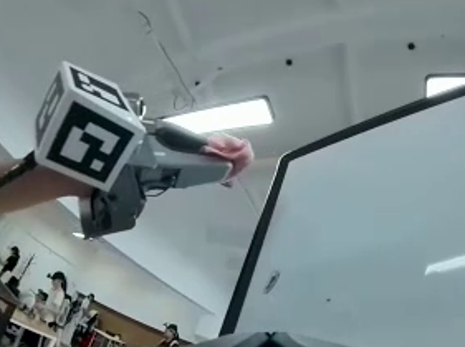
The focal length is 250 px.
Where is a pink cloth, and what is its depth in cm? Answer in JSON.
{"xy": [222, 146], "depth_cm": 27.2}
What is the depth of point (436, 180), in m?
0.19
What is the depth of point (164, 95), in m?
2.56
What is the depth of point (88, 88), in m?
0.15
